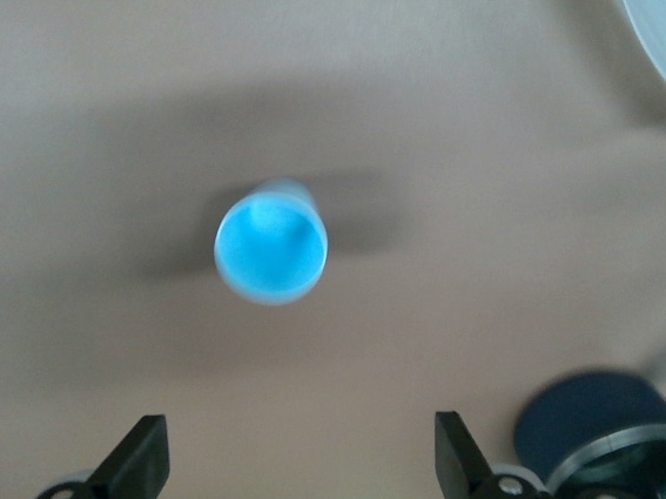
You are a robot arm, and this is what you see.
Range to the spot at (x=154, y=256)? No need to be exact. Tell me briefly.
Maybe 395 mm.
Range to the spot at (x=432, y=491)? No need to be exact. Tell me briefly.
Maybe 513 mm.
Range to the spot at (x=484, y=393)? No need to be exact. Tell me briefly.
Maybe 459 mm.
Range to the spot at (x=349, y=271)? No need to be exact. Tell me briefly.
Maybe 404 mm.
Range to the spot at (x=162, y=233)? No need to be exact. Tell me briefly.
Maybe 387 mm.
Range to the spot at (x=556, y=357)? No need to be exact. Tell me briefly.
Maybe 444 mm.
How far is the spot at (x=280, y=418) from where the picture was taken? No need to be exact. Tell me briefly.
Looks like 467 mm.
